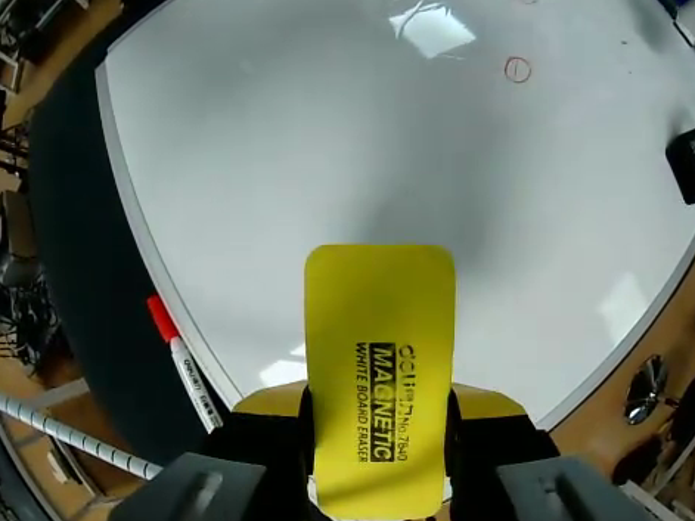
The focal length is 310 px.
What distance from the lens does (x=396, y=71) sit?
0.679 feet

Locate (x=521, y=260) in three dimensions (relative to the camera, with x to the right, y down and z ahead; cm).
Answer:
(12.4, 0.1, 19.9)

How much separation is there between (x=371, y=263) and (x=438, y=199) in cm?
12.1

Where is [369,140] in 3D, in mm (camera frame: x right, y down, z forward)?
(14, -84, 207)

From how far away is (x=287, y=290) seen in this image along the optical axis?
20.8 cm

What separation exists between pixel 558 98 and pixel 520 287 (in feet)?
0.567

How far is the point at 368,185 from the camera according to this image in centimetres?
20.6

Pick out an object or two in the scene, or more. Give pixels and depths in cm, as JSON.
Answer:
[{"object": "eraser", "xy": [378, 378], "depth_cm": 9.7}]

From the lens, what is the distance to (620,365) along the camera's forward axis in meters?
0.195

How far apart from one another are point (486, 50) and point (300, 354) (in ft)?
0.940

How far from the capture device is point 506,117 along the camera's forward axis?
7.92 inches

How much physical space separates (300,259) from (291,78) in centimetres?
14.1

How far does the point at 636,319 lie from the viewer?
19.0 cm

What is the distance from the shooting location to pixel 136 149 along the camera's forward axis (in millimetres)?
219

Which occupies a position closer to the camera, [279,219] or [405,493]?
[405,493]

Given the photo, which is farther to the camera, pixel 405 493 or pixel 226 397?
pixel 226 397

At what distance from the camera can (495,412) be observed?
8.0 centimetres
